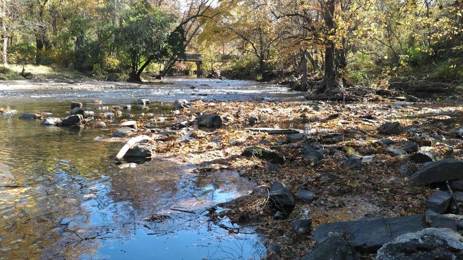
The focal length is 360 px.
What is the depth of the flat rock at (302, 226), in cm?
390.0
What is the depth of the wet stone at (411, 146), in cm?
738.3
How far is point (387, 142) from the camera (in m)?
8.160
